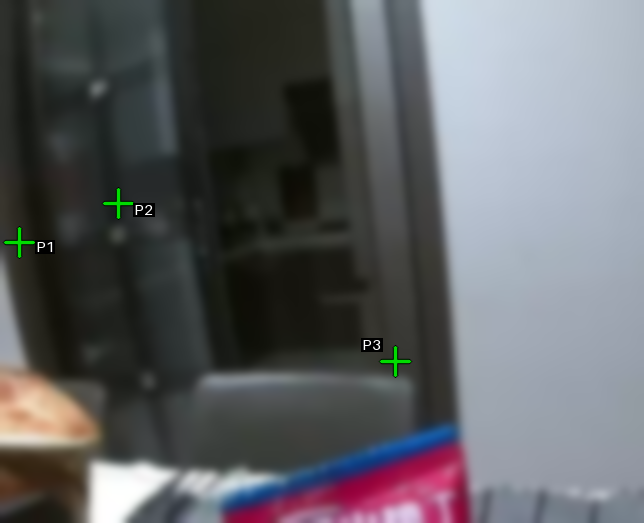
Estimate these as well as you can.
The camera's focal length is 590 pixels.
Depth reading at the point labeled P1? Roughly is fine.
Approx. 2.0 meters
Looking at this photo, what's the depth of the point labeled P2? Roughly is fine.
Approx. 1.8 meters
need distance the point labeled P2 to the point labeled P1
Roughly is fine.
Approx. 0.5 meters
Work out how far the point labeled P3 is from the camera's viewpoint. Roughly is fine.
Approx. 1.7 meters
